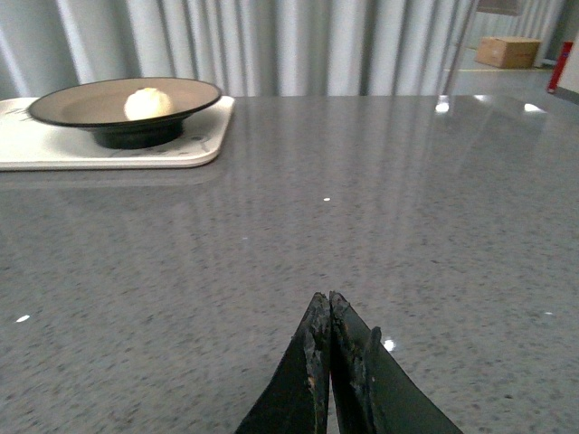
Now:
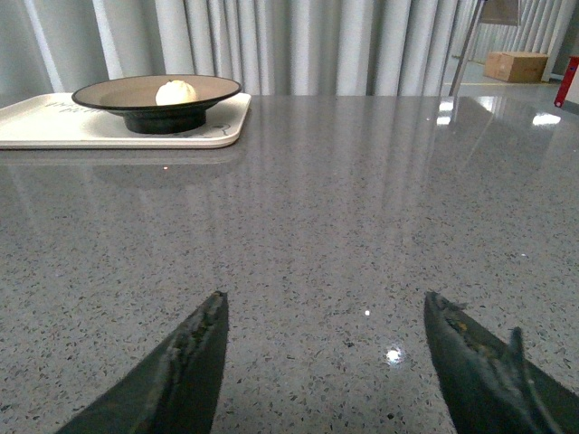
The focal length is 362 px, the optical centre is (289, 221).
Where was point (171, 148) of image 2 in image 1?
[143, 168]
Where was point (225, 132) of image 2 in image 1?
[205, 146]
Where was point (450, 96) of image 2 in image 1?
[448, 95]
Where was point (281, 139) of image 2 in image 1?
[267, 153]
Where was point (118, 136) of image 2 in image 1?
[84, 152]
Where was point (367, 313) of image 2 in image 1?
hidden
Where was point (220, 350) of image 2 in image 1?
on the gripper
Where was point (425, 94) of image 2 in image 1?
[422, 93]
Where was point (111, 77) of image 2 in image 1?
[80, 78]
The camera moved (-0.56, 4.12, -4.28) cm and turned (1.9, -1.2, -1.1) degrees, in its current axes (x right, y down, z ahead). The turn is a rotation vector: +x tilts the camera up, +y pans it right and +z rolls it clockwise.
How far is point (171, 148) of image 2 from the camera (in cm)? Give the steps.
Same point in image 1: (143, 168)
Lens distortion: small
Corrected for the turn = (143, 168) rotated by (-1.9, 1.2, 1.1) degrees = (153, 178)
Shift in y = 178 − 148 = 30 px
Pixels from centre = 178 − 221 = -43 px
Depth = (focal length × move down − pixels from centre × move ahead) ÷ shift = (362 × 4.12 − (-43) × (-4.28)) ÷ 30 = (1491.44 − 184.04) ÷ 30 = 1307.4 ÷ 30 = 43.6 cm
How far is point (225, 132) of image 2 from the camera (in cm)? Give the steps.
Same point in image 1: (205, 146)
Lens distortion: small
Corrected for the turn = (205, 146) rotated by (-1.9, 1.2, 1.1) degrees = (215, 157)
Shift in y = 157 − 132 = 25 px
Pixels from centre = 157 − 221 = -64 px
Depth = (focal length × move down − pixels from centre × move ahead) ÷ shift = (362 × 4.12 − (-64) × (-4.28)) ÷ 25 = (1491.44 − 273.92) ÷ 25 = 1217.52 ÷ 25 = 48.7 cm
